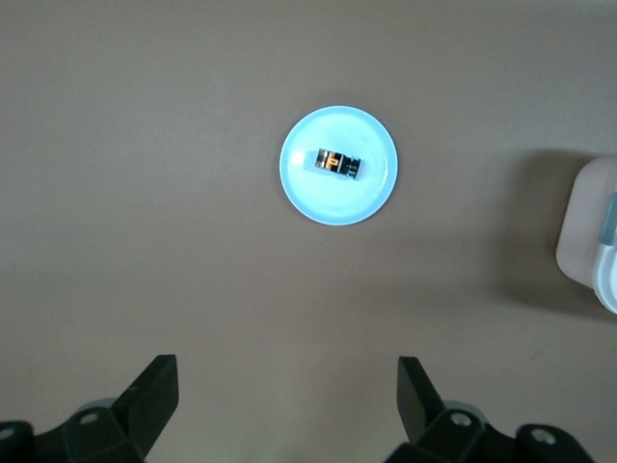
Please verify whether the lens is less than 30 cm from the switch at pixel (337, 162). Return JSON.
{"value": false}
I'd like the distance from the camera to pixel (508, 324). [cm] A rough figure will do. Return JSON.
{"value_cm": 62}
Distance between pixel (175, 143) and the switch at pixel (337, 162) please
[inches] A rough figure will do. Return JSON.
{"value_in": 11}
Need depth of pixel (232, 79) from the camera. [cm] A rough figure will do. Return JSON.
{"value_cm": 60}
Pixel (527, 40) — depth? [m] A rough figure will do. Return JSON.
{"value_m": 0.56}
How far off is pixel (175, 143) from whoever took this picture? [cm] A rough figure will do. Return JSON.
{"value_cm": 62}
